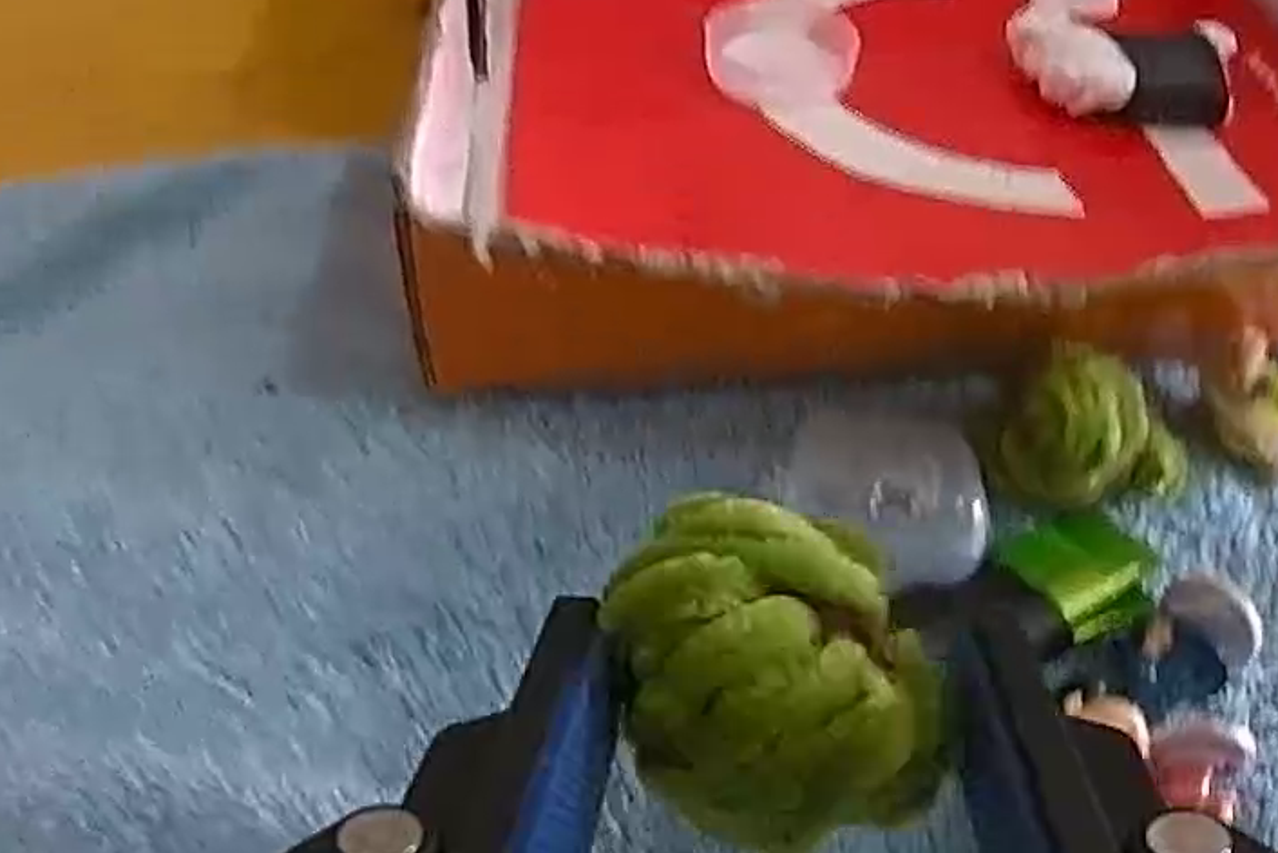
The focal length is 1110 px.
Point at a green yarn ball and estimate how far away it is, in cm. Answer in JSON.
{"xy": [784, 716], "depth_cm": 10.3}
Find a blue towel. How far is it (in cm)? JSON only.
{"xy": [60, 527], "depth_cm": 17.6}
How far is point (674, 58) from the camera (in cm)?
29.6
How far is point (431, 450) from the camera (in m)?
0.201
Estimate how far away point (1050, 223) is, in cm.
25.7
